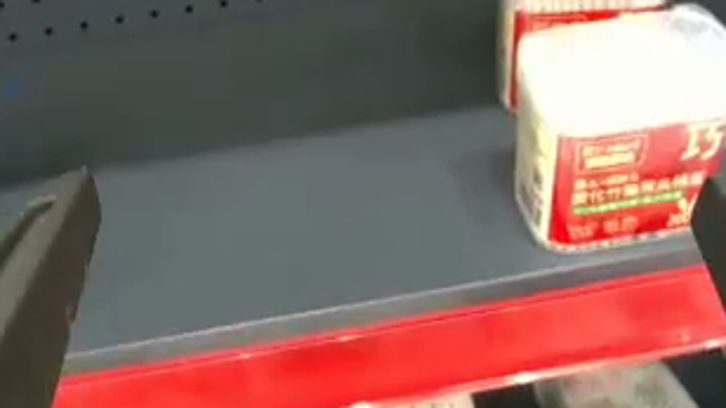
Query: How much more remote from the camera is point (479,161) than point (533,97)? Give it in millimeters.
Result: 88mm
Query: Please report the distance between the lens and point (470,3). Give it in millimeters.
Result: 540mm
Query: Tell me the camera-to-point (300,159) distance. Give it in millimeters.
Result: 420mm
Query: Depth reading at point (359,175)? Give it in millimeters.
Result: 405mm
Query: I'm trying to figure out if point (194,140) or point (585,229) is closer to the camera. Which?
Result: point (585,229)
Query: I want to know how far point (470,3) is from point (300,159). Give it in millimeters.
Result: 196mm
